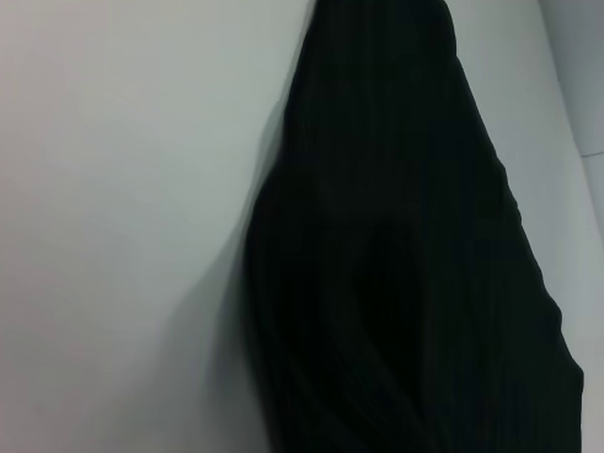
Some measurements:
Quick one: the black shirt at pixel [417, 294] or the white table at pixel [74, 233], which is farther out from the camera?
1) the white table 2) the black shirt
2) the black shirt

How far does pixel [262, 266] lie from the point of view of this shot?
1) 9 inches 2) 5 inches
1) 9 inches

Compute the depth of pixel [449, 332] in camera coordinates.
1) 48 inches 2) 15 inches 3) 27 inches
2) 15 inches

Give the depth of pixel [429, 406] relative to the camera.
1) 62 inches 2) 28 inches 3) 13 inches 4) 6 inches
3) 13 inches

